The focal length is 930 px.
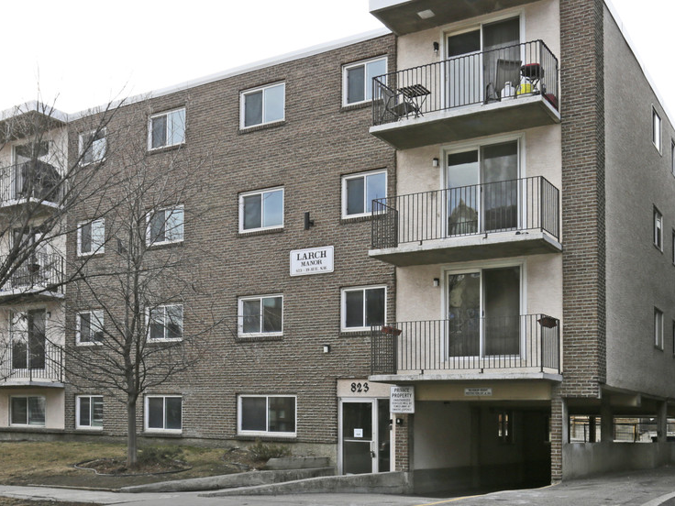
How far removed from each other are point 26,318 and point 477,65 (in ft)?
38.2

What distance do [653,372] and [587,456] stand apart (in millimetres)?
3973

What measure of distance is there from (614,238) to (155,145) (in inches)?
507

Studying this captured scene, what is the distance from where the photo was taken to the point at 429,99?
20.4 meters

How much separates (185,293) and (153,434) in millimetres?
3989

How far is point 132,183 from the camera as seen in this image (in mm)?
21238

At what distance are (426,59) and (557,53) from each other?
3028 millimetres

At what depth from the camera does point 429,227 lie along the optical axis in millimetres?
20208

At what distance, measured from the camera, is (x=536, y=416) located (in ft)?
94.6

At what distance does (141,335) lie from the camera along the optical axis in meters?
20.7

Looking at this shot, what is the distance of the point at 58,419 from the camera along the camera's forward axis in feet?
89.7

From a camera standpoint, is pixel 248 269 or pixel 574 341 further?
pixel 248 269

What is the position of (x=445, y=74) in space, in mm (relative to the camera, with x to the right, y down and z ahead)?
(2357, -3905, 20265)

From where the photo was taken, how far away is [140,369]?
79.6 ft

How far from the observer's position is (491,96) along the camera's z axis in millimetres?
19148

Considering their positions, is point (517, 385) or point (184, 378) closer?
point (517, 385)

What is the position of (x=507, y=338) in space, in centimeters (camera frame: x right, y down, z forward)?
(346, 174, 1904)

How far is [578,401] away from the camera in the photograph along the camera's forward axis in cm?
1975

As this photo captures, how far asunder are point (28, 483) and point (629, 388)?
1283 centimetres

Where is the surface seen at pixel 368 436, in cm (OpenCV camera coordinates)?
(70, 423, 2150)

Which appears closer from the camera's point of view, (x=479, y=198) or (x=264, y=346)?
(x=479, y=198)
